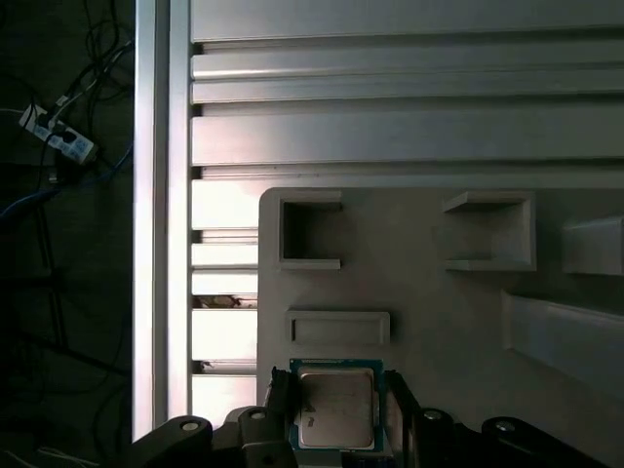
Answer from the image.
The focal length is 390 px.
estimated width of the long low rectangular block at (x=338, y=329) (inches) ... 0.8
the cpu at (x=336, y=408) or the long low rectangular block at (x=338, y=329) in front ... cpu
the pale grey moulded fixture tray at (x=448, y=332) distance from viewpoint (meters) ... 0.221
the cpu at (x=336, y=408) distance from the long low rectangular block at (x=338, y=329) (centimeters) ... 7.0
